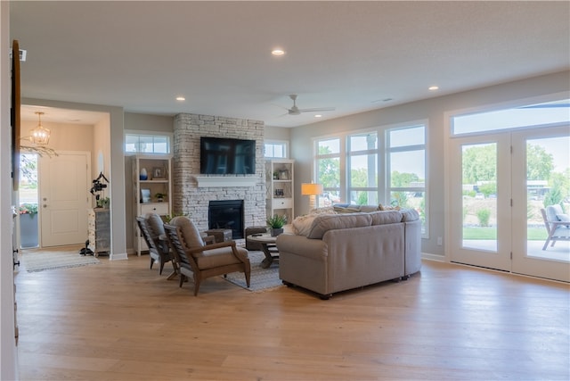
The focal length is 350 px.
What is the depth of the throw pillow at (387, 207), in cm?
563.1
